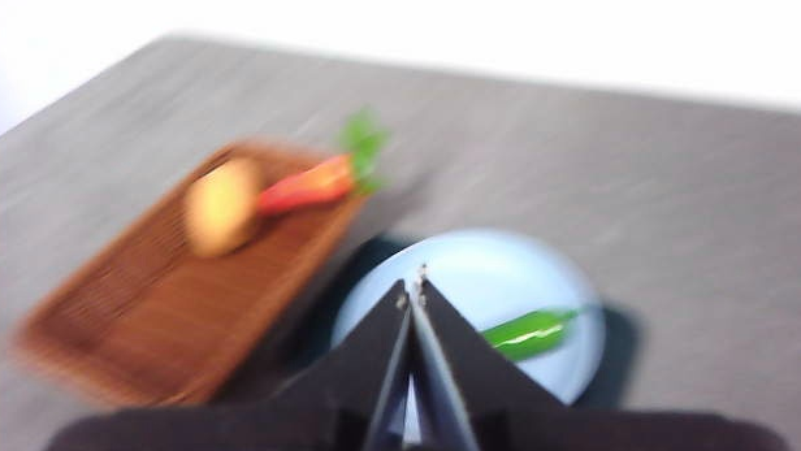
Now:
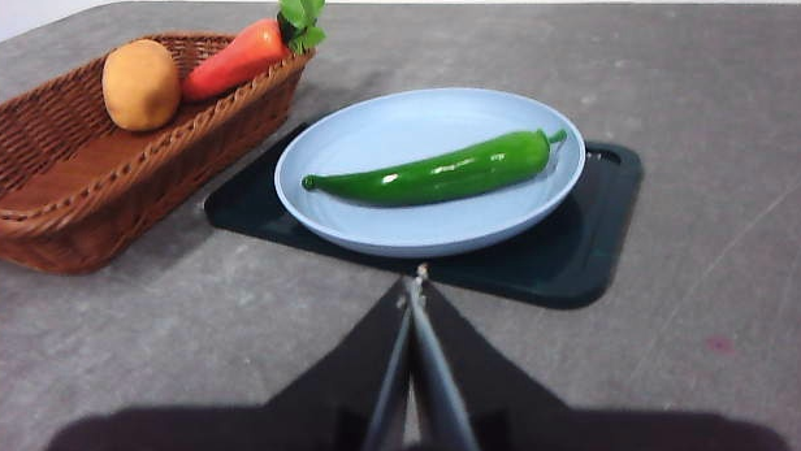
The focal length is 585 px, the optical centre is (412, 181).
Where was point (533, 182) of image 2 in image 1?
[561, 355]
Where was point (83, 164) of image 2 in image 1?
[180, 286]
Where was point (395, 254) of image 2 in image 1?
hidden
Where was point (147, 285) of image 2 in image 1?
hidden
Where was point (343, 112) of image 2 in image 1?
[399, 255]
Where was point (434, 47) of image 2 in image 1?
[476, 141]
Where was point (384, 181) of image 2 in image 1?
hidden
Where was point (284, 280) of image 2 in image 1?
hidden
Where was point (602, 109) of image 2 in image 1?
[626, 251]
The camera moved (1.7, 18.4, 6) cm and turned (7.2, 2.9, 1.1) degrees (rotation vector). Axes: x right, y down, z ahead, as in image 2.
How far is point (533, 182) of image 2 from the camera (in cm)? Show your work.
Same point in image 1: (561, 355)
Lens distortion: small
Without the rotation = (561, 355) rotated by (-7.2, -2.9, -1.1) degrees = (540, 433)
Parallax in y = 433 − 182 = 251 px
Pixels from centre = 433 − 181 = 252 px
Depth = (focal length × move down − pixels from centre × move ahead) / parallax = (585 × 18.4 − 252 × 6) / 251 = (10764 − 1512) / 251 = 9252 / 251 = 36.9 cm
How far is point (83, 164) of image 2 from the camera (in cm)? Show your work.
Same point in image 1: (180, 286)
Lens distortion: small
Without the rotation = (180, 286) rotated by (-7.2, -2.9, -1.1) degrees = (140, 372)
Parallax in y = 372 − 164 = 208 px
Pixels from centre = 372 − 181 = 191 px
Depth = (focal length × move down − pixels from centre × move ahead) / parallax = (585 × 18.4 − 191 × 6) / 208 = (10764 − 1146) / 208 = 9618 / 208 = 46.2 cm
